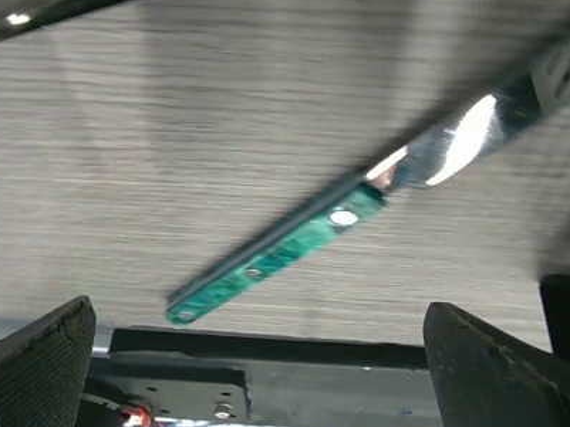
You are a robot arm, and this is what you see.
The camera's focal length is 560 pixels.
- spatial distance the spot at (179, 410) to the green-handled knife near (388, 179): 22 cm
- the green-handled knife near (388, 179) camera depth: 16 cm
- depth gap the spot at (334, 414) vs the spot at (442, 61): 20 cm
